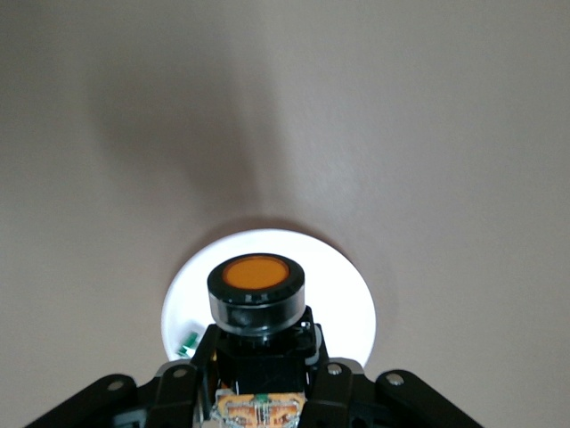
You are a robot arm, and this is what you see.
1. How far from the camera would you say the plate at [346, 299] is, in centimetres?
Around 30 centimeters.
2. How far from the camera would you say pixel [500, 112] is, in centimetres?
Around 28 centimeters.
3. How far from the camera would you say the switch at [257, 283] is, in centimetres?
Around 12 centimeters.
4. How far from the camera would you say pixel [7, 300] is, in centimetres?
Around 30 centimeters.
